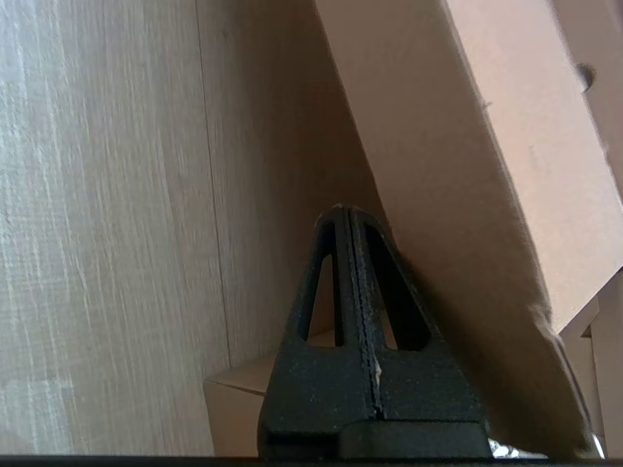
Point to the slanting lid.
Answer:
(479,130)

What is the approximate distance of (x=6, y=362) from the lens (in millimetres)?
144

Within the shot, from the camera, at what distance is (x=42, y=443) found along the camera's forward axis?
148 millimetres

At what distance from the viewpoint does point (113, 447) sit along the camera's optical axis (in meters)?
0.164

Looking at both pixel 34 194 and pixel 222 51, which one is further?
pixel 222 51

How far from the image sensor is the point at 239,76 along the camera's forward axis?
23.4 cm

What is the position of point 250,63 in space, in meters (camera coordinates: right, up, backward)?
(-0.035, 0.097, -0.240)

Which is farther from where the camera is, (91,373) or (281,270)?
(281,270)

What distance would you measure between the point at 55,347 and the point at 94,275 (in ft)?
0.099

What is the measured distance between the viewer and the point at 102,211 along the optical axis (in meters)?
0.174

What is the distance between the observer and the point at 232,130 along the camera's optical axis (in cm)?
22.6

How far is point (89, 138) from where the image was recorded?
0.173 metres

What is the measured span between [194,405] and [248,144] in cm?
13.7

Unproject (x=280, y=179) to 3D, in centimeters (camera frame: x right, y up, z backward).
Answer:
(-1.8, 3.1, -24.6)

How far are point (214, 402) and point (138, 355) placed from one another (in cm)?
4.1

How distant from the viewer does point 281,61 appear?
0.844ft

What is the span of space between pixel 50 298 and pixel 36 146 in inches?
2.29

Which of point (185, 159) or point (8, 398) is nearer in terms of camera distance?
point (8, 398)
